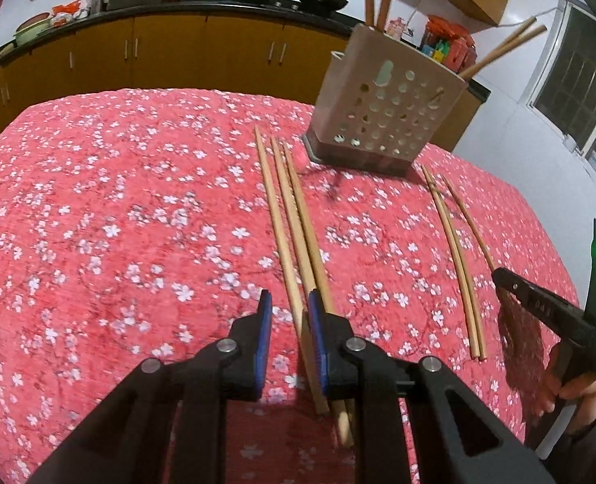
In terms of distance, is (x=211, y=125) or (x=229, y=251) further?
(x=211, y=125)

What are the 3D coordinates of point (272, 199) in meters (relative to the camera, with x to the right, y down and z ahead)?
(-0.019, -0.032, 0.190)

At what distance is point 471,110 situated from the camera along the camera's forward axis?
4.473ft

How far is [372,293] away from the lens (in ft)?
0.538

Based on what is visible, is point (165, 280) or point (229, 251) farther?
point (229, 251)

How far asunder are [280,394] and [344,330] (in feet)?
0.178

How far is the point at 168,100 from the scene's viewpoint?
0.823 feet

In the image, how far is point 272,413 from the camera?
0.338 ft

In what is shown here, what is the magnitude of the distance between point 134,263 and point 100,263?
2.5 cm

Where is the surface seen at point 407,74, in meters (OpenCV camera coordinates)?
(0.096, -0.143, 0.165)

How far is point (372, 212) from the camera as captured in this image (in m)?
0.217

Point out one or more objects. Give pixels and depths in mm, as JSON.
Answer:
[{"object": "beige perforated utensil holder", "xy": [387, 111], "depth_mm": 203}, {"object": "red floral tablecloth", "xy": [108, 223], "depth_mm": 135}]

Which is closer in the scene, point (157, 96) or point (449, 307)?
point (449, 307)

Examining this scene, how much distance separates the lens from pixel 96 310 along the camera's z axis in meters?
0.103

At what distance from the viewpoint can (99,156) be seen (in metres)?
0.168

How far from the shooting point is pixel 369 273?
0.174 metres

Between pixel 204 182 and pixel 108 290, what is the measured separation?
0.110m

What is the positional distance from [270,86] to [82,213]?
4.247 feet
